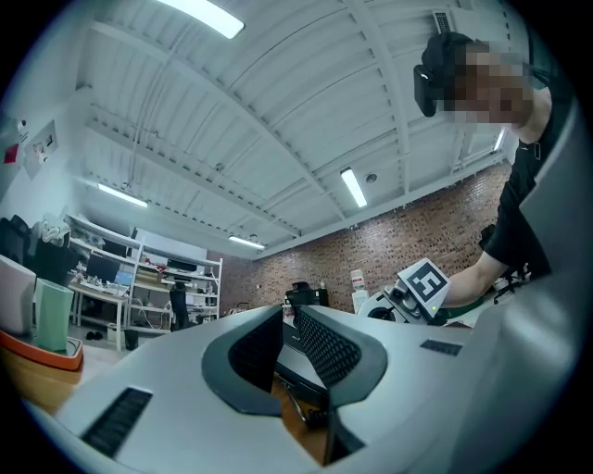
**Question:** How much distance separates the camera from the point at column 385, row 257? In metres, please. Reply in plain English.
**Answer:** Roughly 3.01 m.

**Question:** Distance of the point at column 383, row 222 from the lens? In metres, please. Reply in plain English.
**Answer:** Somewhere near 3.30 m.

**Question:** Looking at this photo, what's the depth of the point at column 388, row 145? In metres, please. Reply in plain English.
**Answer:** About 1.96 m.

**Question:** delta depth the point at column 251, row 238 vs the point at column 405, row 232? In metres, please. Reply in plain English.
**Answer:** Close to 1.76 m.

